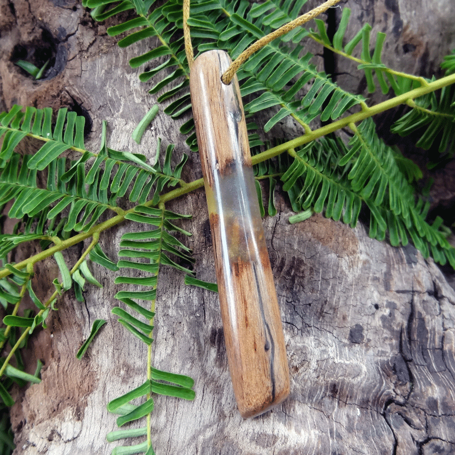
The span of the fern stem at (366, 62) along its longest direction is three centimetres.
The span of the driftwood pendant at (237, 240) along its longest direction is seven centimetres.
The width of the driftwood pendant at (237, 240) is one centimetre.
